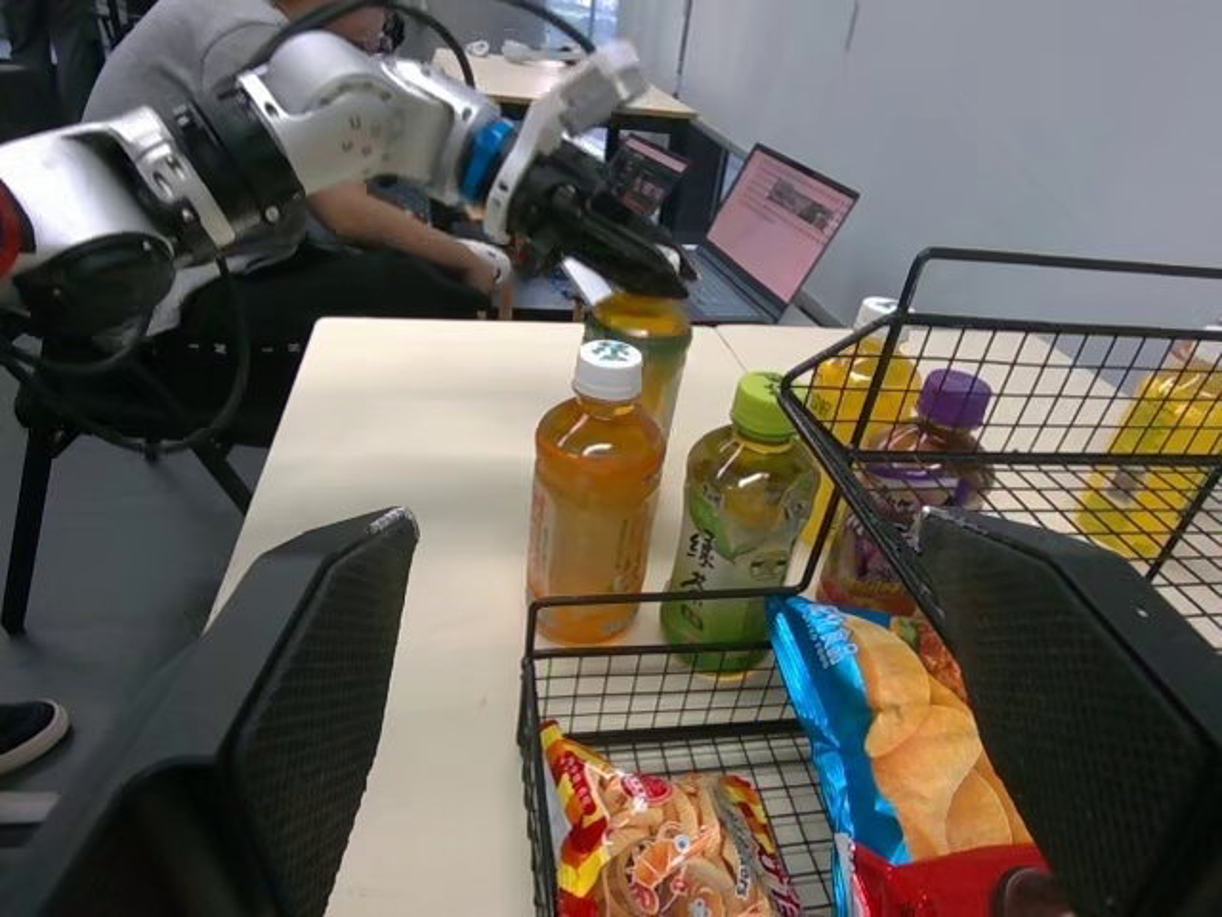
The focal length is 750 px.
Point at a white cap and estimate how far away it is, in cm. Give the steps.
Pixel: (608, 363)
Edge pixels: (576, 368), (643, 374)
Size in the image = √((643 - 576)² + (374 - 368)²) = 67 px
Physical size ≈ 2.9 cm
Depth = focal length · physical size / size in the image = 750 · 2.9 / 67 = 32.5 cm
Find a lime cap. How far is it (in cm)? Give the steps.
Pixel: (757, 415)
Edge pixels: (763, 373), (763, 438)
Size in the image = 438 - 373 = 65 px
Physical size ≈ 2.8 cm
Depth = focal length · physical size / size in the image = 750 · 2.8 / 65 = 32.3 cm
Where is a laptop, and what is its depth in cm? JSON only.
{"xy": [783, 214], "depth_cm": 119.0}
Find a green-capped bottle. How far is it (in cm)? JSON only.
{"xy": [753, 478], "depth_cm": 32.0}
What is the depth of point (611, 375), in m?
0.315
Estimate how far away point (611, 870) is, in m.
0.229
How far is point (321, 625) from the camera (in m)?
0.070
